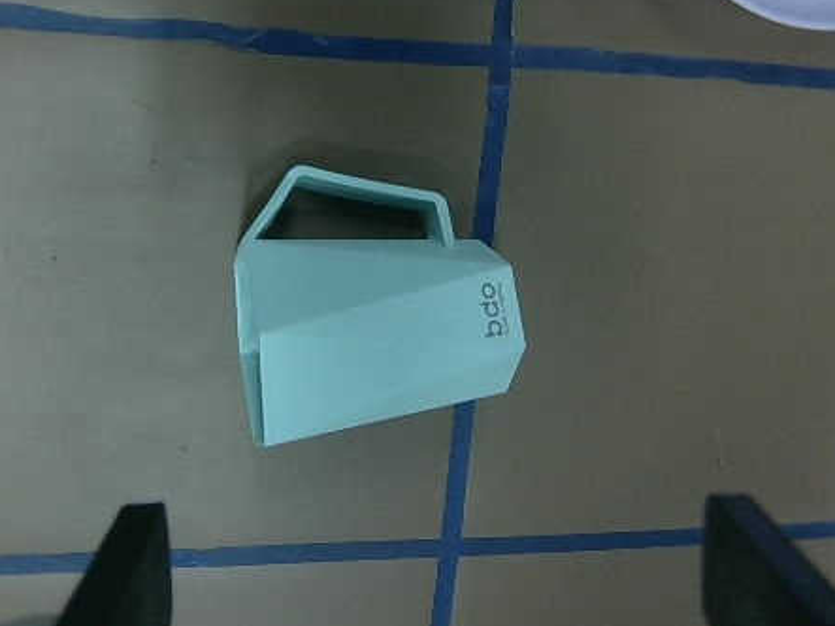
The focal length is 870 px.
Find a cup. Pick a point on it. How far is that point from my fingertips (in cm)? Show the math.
Where the fingertips would meet: pixel (431, 518), depth ≈ 16.0 cm
Cup: pixel (366, 361), depth ≈ 31.7 cm
Ahead = object depth − fingertip depth = 31.7 − 16.0 = 15.7 cm
Right of the fingertips ≈ -1.1 cm
Down from the fingertips ≈ -0.1 cm
Total distance = √(ahead² + right² + down²) = √(15.7² + (-1.1)² + (-0.1)²) = 15.7 cm
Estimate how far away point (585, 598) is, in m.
0.44
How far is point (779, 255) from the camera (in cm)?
42.9
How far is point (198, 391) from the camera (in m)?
0.38
